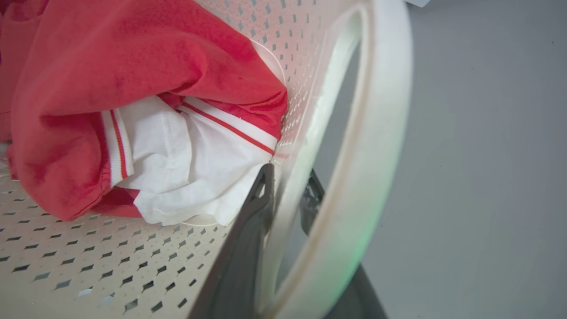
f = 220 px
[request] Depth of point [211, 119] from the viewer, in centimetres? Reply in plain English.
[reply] I'd say 20.9 centimetres.
